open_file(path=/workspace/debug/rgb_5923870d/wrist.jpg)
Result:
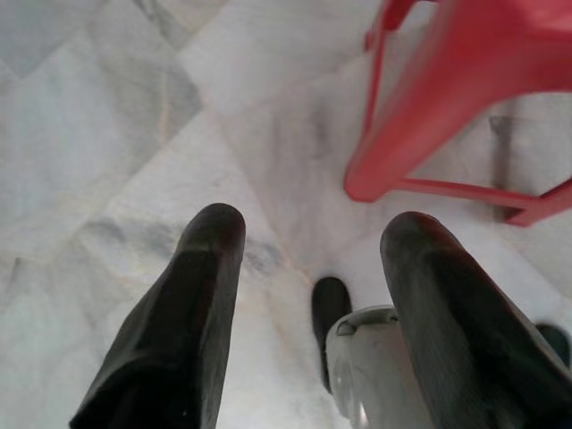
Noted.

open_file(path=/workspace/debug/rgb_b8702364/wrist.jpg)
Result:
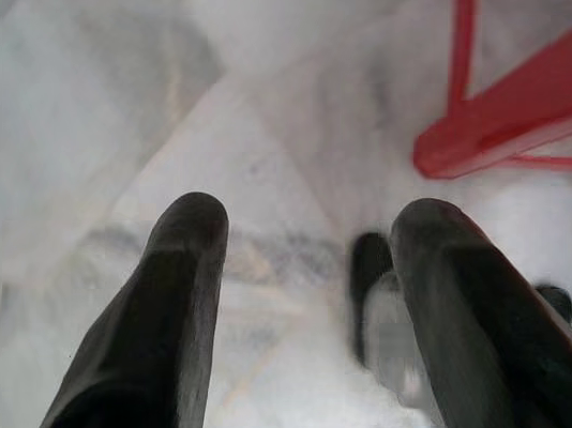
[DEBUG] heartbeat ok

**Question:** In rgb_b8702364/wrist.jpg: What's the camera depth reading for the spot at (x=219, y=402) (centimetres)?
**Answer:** 65.5 cm.

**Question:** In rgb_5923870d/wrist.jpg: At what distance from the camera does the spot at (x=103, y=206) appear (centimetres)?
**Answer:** It's roughly 70.6 cm from the lens.

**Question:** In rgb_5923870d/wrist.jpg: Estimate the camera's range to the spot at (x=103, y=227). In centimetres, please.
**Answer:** Roughly 70.1 cm.

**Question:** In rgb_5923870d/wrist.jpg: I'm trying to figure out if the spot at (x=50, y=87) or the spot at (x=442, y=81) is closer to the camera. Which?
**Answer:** the spot at (x=442, y=81)

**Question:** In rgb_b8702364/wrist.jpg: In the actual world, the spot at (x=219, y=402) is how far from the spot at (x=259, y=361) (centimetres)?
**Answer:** Best guess: 8.9 cm.

